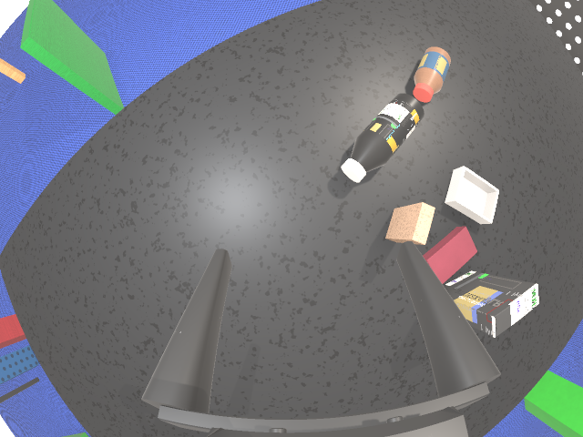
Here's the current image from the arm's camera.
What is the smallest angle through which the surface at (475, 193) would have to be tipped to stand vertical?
89 deg
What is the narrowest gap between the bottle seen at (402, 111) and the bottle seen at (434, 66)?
1.4 inches
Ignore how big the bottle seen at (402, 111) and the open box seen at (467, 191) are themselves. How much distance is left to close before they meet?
3.6 inches
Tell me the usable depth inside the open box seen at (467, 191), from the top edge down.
1.0 inches
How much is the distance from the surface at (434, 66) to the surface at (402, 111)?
4.7 inches
